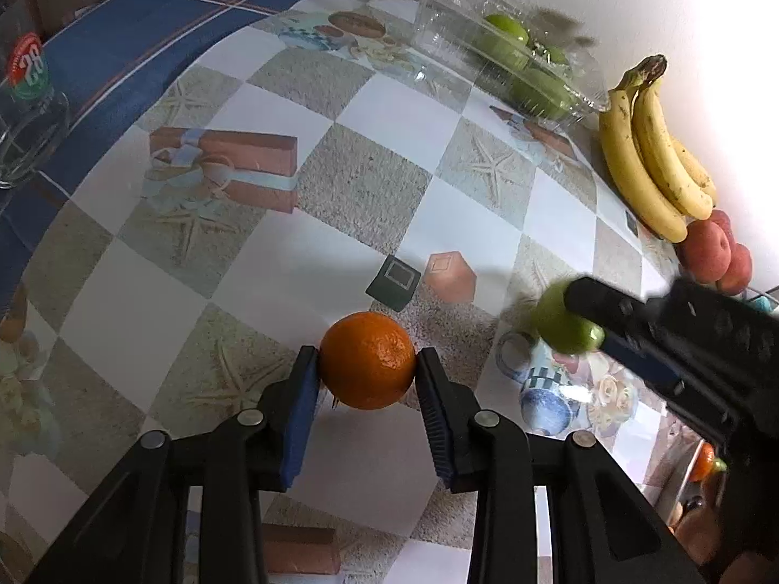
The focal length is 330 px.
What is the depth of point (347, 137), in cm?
18.6
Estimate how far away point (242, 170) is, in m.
0.166
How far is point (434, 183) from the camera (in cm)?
18.9
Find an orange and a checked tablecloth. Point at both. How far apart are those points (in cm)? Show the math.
Orange: at (368, 360), depth ≈ 10.6 cm
Checked tablecloth: at (358, 189), depth ≈ 17.7 cm
Gap across the image ≈ 7.3 cm
Depth gap = 17.7 − 10.6 = 7.1 cm
Total distance = √(gap across the image² + depth gap²) = √(7.3² + 7.1²) = 10.2 cm
